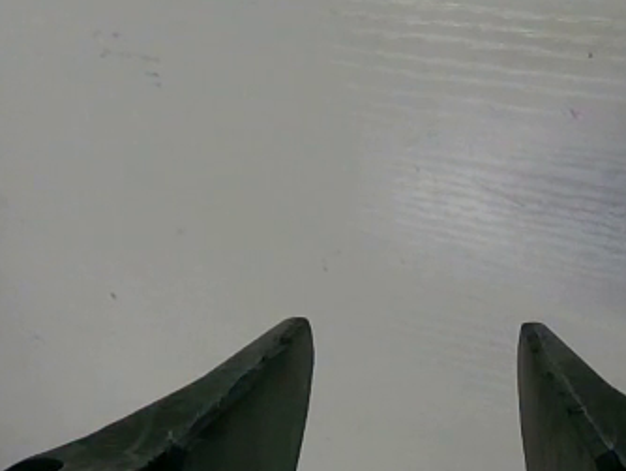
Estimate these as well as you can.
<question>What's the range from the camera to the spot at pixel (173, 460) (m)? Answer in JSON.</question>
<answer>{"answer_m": 0.082}</answer>
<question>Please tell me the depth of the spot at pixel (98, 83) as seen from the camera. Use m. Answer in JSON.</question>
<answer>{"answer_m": 0.267}</answer>
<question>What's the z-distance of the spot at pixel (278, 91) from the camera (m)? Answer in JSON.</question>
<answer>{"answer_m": 0.222}</answer>
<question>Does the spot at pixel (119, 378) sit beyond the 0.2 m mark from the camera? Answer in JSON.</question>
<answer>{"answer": true}</answer>
